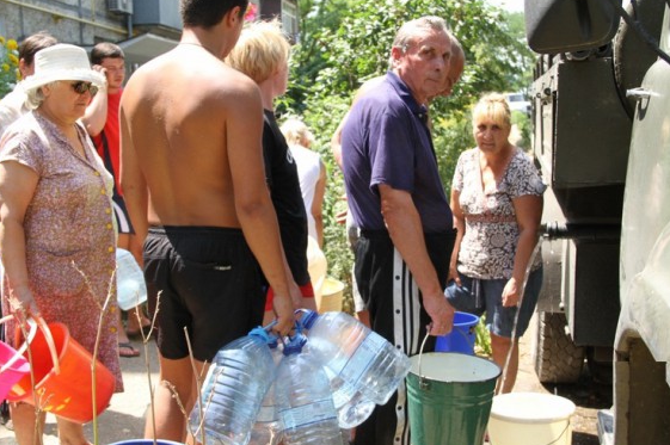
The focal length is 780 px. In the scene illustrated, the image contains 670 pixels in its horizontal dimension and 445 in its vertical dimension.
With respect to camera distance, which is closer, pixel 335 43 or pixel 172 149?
pixel 172 149

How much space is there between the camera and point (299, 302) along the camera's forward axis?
3009mm

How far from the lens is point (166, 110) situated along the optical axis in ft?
8.42

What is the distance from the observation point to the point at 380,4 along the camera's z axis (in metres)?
8.73

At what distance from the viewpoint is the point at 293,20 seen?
32.1 meters

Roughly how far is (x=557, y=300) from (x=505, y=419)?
85 cm

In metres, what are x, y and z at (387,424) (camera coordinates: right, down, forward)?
(0.21, 0.82, 3.17)

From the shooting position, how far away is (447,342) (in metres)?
3.66

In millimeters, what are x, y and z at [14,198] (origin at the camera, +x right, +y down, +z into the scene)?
(-1251, -93, 3041)

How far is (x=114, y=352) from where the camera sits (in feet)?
11.0

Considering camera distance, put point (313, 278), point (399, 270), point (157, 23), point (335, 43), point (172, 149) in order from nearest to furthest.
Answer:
point (172, 149)
point (399, 270)
point (313, 278)
point (335, 43)
point (157, 23)

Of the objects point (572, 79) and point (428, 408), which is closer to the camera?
point (428, 408)

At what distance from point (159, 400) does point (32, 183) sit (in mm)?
1001

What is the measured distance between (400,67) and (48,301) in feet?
5.72

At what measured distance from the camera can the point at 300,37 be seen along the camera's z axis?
74.2 ft

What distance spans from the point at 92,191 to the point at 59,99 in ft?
1.32

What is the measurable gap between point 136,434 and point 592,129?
277 centimetres

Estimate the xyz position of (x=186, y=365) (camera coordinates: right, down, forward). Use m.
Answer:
(-0.55, 0.53, 2.89)

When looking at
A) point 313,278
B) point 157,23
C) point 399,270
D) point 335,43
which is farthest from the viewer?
point 157,23

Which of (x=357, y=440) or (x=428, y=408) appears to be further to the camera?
(x=357, y=440)

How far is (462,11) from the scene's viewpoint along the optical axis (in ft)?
28.5

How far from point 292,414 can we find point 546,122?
88.2 inches

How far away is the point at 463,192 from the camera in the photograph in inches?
171
